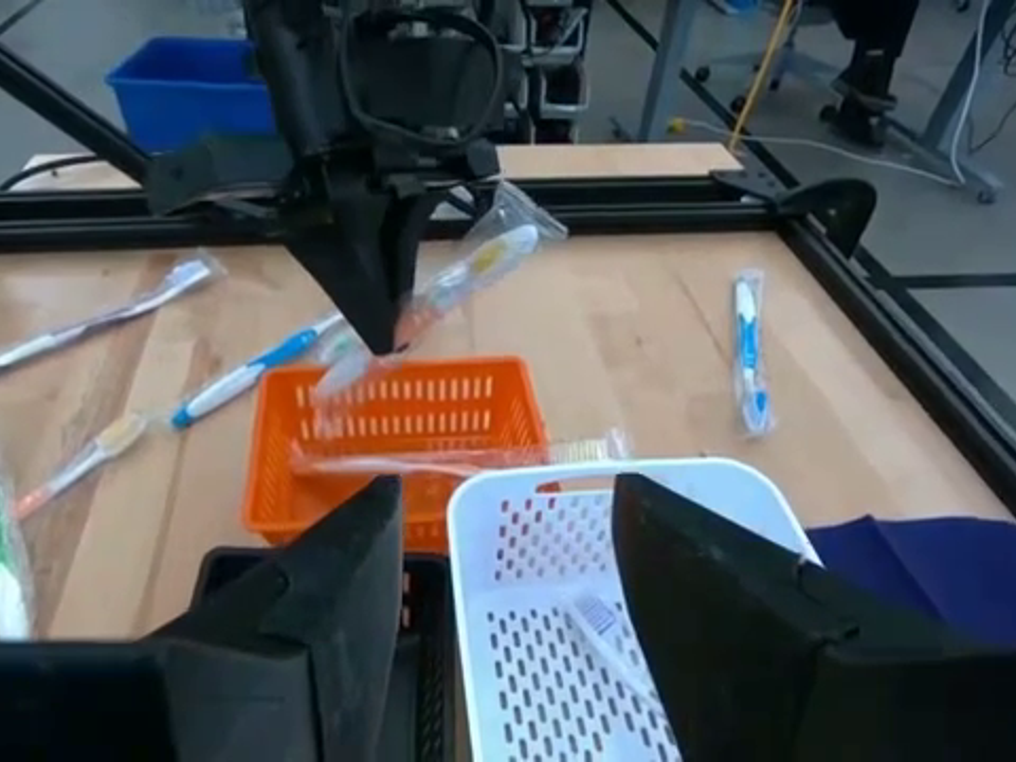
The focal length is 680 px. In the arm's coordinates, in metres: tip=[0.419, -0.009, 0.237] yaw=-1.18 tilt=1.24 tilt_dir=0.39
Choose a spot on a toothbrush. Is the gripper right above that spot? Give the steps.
Toothbrush: pixel (597, 627)
Going straight down, the gripper lands: below the picture
Gap right in the picture ≈ 0.067 m
Gap up in the picture ≈ 0.109 m
Picture right, in the arm's axes = (cos(yaw), sin(yaw)) = (cos(-1.18), sin(-1.18)) = (0.381, -0.925)
Picture up, in the arm's axes = (-sin(yaw), cos(yaw)) = (0.925, 0.381)
Move = gap right × picture right + gap up × picture up = 0.067 × (0.381, -0.925) + 0.109 × (0.925, 0.381) = (0.126, -0.020) m
New position = tip + move = (0.419, -0.009) + (0.126, -0.020) = (0.545, -0.029) m
Length of the move = √(0.126² + (-0.020)²) = 0.128 m
Lined up (within 0.02 m)? 0.128 ≥ 0.02, so no
